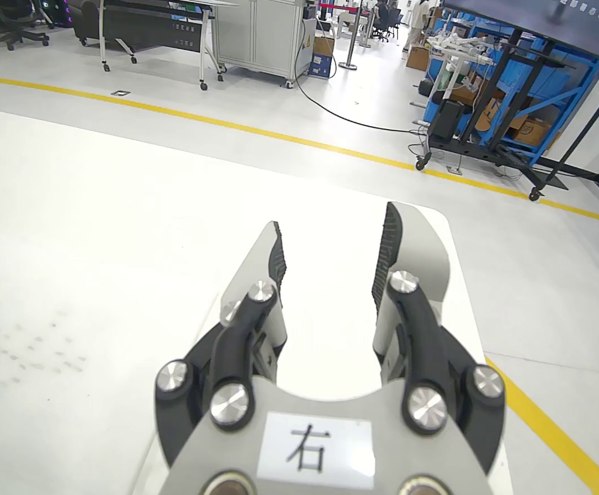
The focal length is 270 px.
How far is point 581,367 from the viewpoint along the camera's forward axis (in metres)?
1.007

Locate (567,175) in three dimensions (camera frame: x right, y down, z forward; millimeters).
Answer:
(2562, -671, 2216)

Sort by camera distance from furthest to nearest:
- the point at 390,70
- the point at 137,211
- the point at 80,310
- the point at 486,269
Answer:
the point at 390,70, the point at 486,269, the point at 137,211, the point at 80,310

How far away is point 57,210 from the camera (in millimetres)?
379

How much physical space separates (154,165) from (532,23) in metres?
2.266

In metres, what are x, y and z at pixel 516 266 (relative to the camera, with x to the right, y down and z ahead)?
(1.186, 0.109, 1.359)

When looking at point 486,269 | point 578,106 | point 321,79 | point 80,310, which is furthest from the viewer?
point 321,79

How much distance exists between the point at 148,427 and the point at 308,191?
380 millimetres

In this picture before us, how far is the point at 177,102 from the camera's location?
2.209 m

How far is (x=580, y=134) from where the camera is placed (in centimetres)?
190.0

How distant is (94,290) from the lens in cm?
31.2

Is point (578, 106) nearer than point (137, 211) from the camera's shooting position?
No

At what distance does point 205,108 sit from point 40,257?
2283 mm

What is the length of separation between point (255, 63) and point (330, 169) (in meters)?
1.909

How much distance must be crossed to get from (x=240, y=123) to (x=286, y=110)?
546 millimetres

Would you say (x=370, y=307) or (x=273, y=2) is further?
(x=273, y=2)

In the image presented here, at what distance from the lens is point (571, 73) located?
1.761 m

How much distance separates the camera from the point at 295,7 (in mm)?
2340

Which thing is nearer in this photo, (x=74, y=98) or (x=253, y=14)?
(x=74, y=98)

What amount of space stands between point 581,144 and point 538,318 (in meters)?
2.222

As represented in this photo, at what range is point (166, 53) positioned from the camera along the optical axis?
3.048 m

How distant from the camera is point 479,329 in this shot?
1.091 m

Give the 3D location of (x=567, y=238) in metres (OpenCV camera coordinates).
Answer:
(1.796, -0.046, 1.593)
